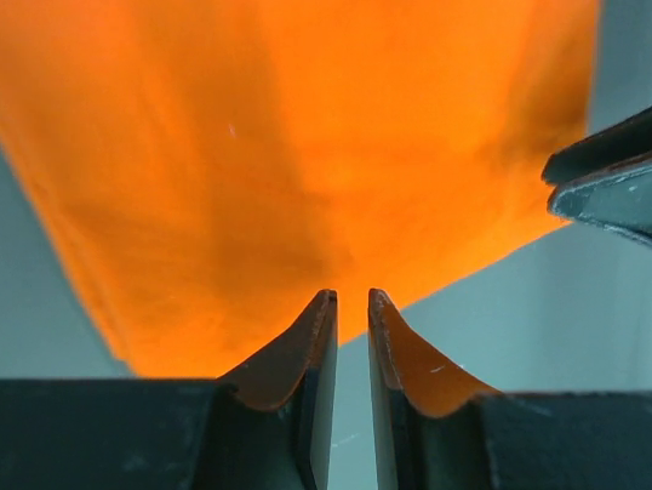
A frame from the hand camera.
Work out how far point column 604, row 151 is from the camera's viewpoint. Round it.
0.18 metres
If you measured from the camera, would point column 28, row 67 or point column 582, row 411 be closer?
Point column 582, row 411
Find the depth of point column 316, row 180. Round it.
0.18 metres
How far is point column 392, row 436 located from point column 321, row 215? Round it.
0.13 metres
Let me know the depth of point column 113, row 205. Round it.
0.15 metres
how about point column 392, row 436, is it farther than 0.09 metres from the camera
Nope
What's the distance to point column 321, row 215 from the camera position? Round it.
0.18 metres
